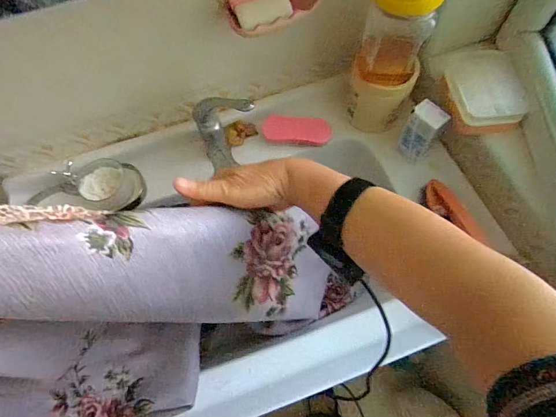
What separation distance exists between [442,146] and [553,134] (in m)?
0.17

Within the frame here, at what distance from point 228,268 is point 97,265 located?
0.13 meters

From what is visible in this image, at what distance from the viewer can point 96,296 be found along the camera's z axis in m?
0.24

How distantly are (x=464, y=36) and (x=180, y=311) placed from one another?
619 millimetres

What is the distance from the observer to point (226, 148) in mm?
637

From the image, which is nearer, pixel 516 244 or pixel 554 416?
pixel 554 416

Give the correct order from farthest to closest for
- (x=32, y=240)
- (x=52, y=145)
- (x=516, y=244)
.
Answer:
1. (x=52, y=145)
2. (x=516, y=244)
3. (x=32, y=240)

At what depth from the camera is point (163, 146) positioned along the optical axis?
661 millimetres

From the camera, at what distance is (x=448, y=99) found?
54.9 centimetres

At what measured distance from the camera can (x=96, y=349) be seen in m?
0.47

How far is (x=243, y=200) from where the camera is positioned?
1.086ft

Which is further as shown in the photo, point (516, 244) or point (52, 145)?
point (52, 145)

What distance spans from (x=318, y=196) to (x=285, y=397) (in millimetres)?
334

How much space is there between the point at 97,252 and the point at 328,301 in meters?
0.44

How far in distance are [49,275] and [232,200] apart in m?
0.16

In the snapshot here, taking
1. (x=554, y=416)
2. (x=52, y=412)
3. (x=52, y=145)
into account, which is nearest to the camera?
(x=554, y=416)

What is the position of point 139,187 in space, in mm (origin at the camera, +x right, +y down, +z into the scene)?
(-254, -38, 617)

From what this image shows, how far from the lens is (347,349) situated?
1.596ft

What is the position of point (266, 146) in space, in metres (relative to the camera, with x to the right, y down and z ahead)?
(-0.022, -0.124, 0.670)

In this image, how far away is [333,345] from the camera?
504 mm

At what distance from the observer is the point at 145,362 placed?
487 millimetres

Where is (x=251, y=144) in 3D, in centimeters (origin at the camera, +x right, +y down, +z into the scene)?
(-5.2, -12.6, 66.5)

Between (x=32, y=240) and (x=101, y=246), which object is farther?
(x=101, y=246)
